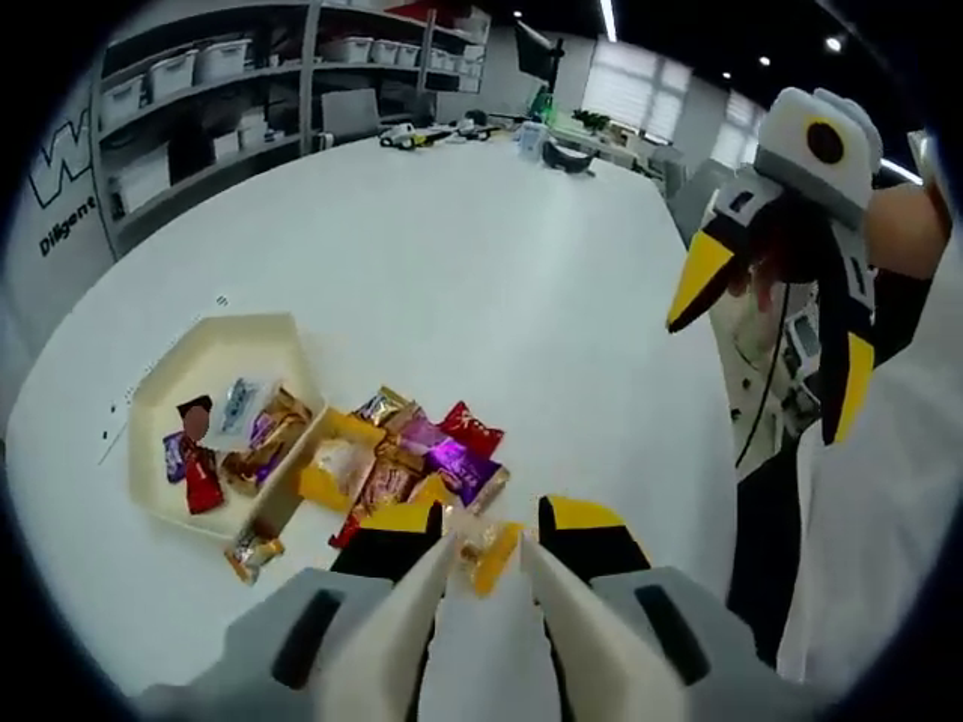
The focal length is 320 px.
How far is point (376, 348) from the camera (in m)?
0.27
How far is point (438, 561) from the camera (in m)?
0.07
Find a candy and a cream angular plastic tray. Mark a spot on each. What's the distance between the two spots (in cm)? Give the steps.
Candy: at (459, 424), depth ≈ 22.6 cm
Cream angular plastic tray: at (229, 346), depth ≈ 23.3 cm
Offset across the image ≈ 23.9 cm
Depth offset = 23.3 - 22.6 = 0.7 cm
Total distance = sqrt(offset across the image^2 + depth offset^2) = sqrt(23.9^2 + 0.7^2) = 23.9 cm
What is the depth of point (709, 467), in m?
0.23
